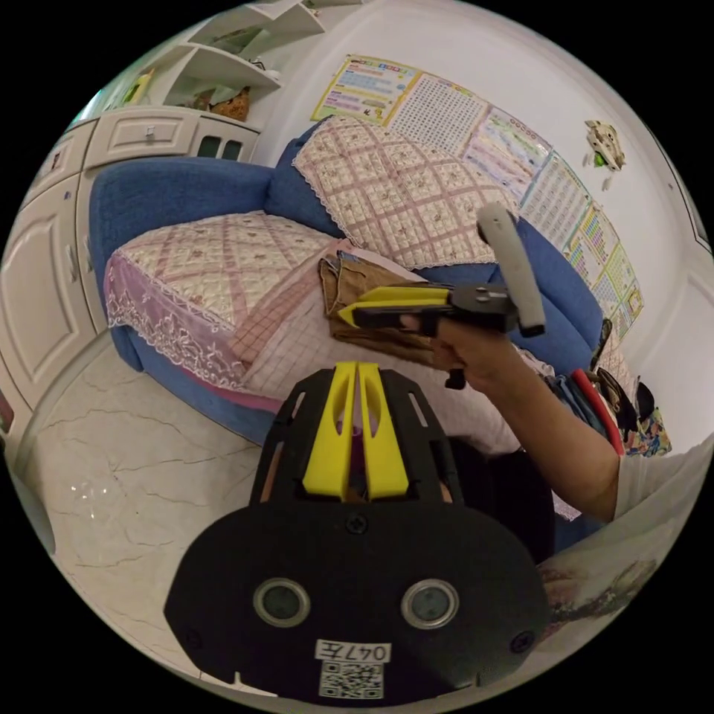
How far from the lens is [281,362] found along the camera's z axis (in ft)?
1.438

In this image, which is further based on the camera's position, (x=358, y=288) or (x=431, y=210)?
(x=431, y=210)

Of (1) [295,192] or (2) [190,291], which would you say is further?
(1) [295,192]

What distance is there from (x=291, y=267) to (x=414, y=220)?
0.804 m

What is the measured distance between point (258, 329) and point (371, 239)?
0.964 metres

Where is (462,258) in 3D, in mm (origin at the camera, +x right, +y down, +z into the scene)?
(617, -641, 1091)

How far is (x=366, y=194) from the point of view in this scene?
3.211 feet

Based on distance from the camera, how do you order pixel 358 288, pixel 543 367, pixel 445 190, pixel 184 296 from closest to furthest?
pixel 184 296 < pixel 358 288 < pixel 445 190 < pixel 543 367

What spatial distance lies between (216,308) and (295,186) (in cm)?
107.1

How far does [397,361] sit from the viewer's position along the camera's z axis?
1.832ft

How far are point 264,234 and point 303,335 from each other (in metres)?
0.711

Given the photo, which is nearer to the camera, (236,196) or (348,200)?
(236,196)

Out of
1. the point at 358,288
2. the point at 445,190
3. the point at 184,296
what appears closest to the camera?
the point at 184,296

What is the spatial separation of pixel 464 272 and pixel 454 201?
1.485ft

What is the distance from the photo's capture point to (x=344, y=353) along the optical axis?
1.685 feet

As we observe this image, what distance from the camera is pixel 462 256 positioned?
108.7 cm

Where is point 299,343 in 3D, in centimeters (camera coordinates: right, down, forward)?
(-15.1, -4.8, 48.3)

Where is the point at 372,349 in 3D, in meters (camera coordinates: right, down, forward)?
(0.026, -0.036, 0.552)

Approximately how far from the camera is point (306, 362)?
45.7cm

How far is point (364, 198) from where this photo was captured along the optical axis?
0.989 m

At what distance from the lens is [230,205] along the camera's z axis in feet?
2.570

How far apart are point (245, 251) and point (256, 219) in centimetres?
48.0

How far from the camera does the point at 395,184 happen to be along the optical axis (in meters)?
0.946
